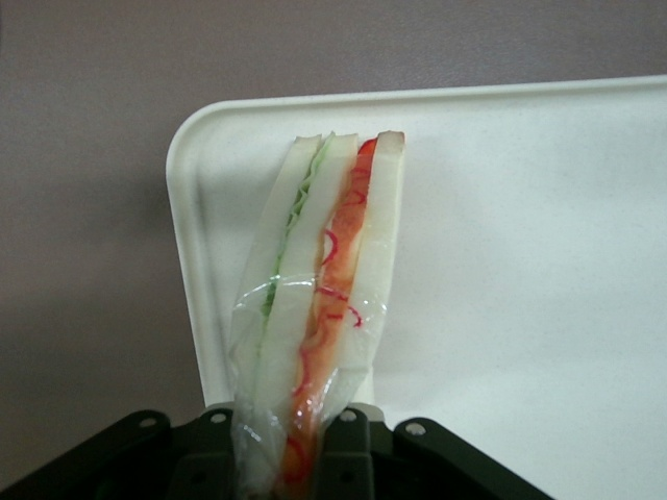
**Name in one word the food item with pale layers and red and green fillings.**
Sandwich

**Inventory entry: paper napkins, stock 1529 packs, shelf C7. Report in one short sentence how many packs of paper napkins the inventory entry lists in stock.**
The entry lists 1529 packs of paper napkins in stock.

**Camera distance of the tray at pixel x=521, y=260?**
0.207 metres

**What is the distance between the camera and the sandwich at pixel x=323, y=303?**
0.130 metres

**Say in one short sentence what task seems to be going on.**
A gripper seems to be picking up or placing a wrapped sandwich on a tray.

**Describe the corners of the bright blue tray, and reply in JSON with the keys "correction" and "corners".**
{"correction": "the tray is off-white, not bright blue", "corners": "rounded"}

